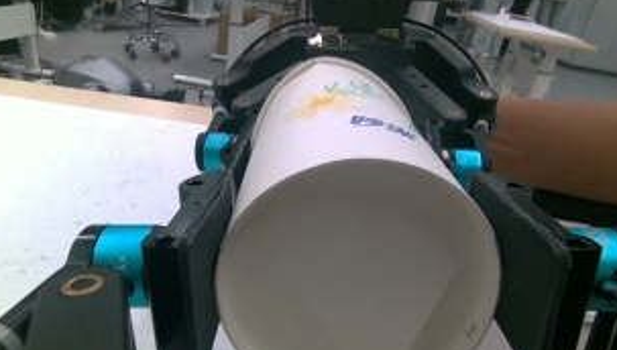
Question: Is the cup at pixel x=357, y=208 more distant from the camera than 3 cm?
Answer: yes

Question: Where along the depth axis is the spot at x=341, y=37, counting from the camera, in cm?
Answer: 20.9 cm

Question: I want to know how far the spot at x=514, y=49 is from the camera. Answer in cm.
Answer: 331.0 cm

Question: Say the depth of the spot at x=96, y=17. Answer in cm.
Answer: 386.0 cm

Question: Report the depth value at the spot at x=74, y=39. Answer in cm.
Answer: 329.3 cm

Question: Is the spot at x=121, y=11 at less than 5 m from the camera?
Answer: yes

